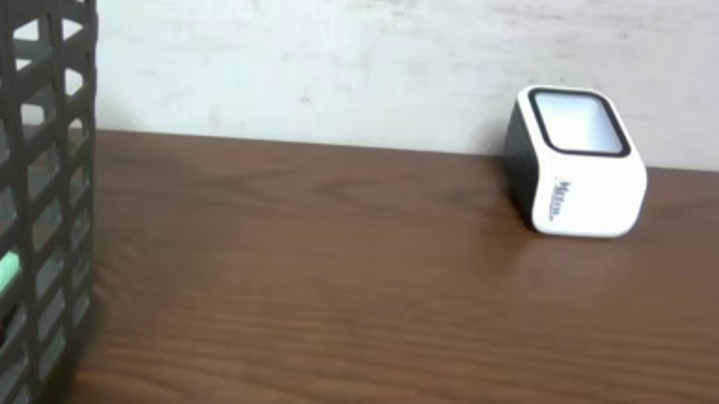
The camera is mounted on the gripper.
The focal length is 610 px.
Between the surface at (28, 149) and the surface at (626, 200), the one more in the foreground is the surface at (28, 149).
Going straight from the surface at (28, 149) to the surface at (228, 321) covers 19.3 cm.
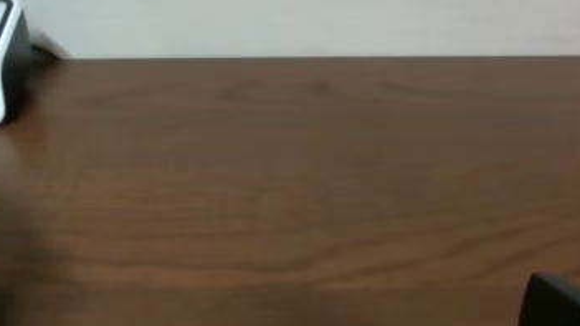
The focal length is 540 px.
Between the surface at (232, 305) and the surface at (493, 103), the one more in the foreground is the surface at (232, 305).
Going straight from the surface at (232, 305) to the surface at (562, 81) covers 43.9 cm.
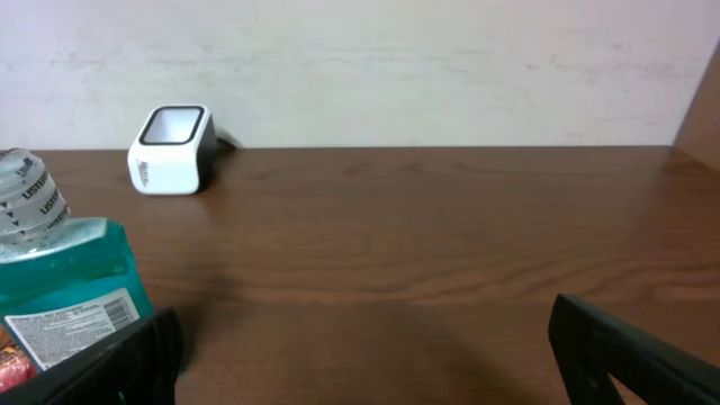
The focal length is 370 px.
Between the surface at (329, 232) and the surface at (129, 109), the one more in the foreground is the surface at (329, 232).
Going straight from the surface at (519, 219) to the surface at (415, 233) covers 12.5 cm.
